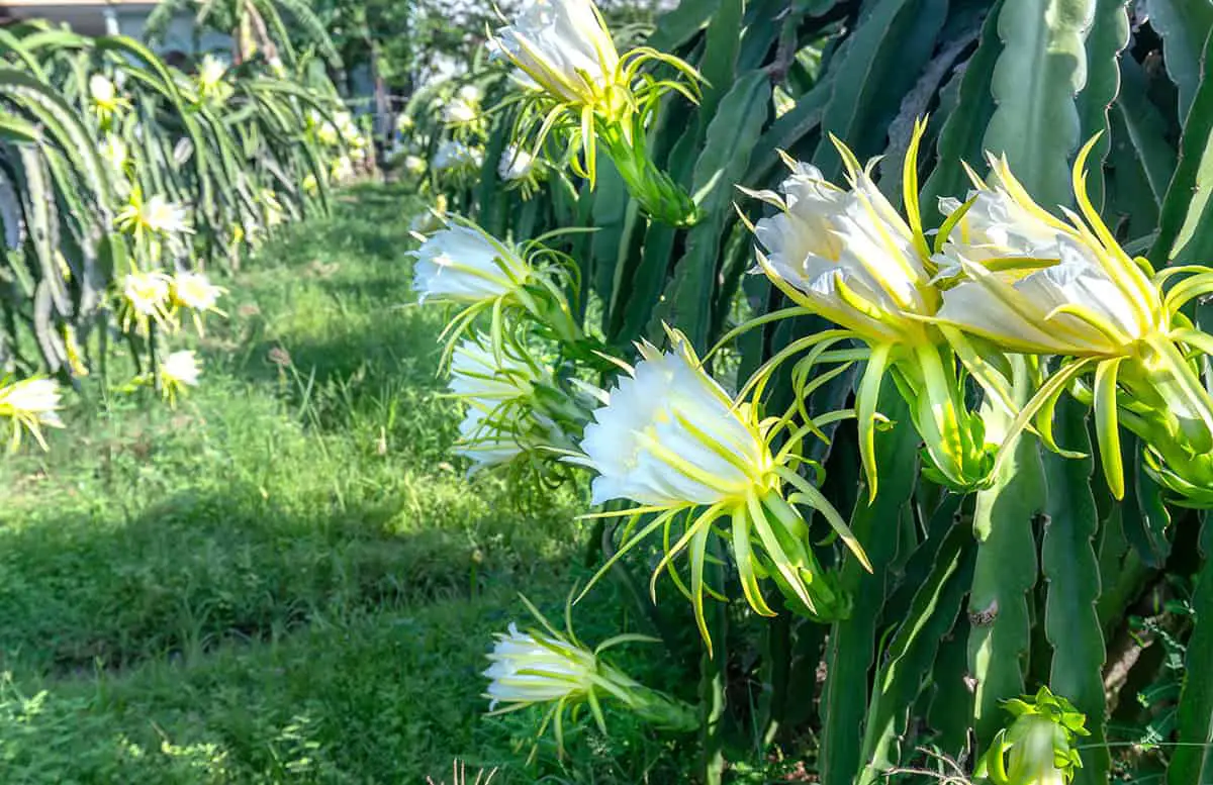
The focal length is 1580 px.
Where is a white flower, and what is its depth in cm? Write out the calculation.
Position in the image: (1038, 279)
Edges: (948, 235), (1150, 332)
Apparent size = √((1150 - 948)² + (332 - 235)²) = 224 px
True size ≈ 14.0 cm
Depth = focal length · true size / apparent size = 1580 · 14.0 / 224 = 98.8 cm
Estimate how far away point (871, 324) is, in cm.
105.6
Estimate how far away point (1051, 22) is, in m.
1.394
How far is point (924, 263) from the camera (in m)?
1.057
